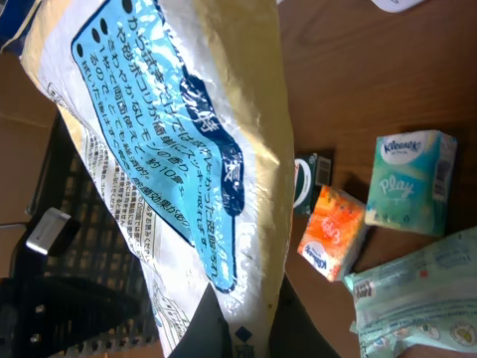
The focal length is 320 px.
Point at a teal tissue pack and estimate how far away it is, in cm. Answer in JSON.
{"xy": [414, 157], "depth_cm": 23.2}
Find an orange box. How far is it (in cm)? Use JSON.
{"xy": [331, 244], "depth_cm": 27.9}
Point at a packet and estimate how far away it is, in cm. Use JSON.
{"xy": [436, 299], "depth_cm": 19.1}
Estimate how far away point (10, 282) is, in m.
0.269
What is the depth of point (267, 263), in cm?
7.0
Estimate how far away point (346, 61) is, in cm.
36.2
